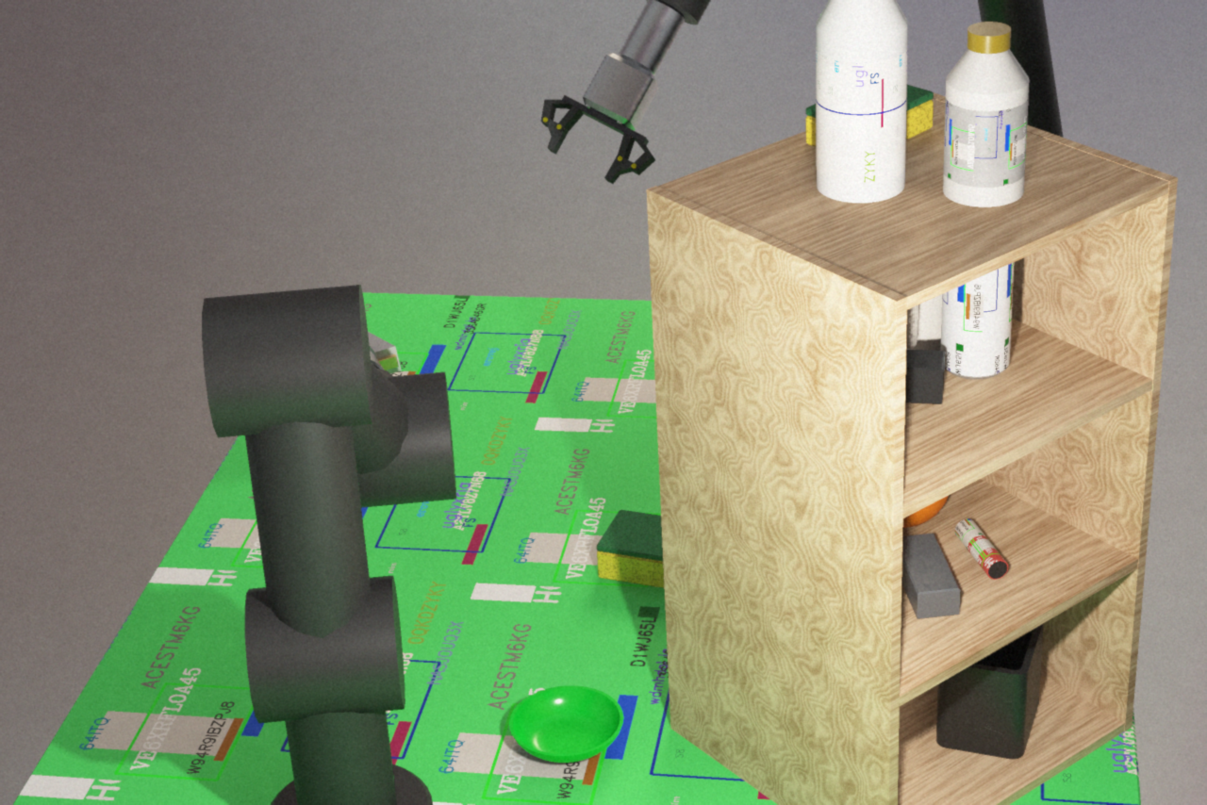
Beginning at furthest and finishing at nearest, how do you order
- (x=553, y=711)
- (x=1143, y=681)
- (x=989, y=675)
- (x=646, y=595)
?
(x=1143, y=681) > (x=646, y=595) > (x=553, y=711) > (x=989, y=675)

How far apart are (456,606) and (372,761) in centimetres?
37.2

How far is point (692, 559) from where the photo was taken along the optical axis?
1.74 metres

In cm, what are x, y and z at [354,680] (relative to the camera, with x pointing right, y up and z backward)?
(-18.5, -20.6, -161.7)

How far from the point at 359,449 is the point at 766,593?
331mm

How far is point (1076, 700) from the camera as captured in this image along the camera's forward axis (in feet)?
6.08

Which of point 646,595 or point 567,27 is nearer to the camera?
point 646,595

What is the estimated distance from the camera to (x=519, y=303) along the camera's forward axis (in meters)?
2.59

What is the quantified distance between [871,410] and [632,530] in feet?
2.00

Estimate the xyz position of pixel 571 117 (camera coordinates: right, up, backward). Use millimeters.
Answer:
(-29, 266, -2028)

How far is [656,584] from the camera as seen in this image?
6.723 ft

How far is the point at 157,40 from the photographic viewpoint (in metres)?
6.11

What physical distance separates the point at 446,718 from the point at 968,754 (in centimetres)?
44.9

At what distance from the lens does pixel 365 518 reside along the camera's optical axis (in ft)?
7.17

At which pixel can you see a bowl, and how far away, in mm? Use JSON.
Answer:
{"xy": [566, 723], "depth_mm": 1871}

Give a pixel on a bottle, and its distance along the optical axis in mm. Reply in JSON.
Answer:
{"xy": [985, 121], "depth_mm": 1530}

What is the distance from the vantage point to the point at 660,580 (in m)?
2.04

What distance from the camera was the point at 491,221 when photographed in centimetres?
491.5

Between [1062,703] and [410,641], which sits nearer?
[1062,703]
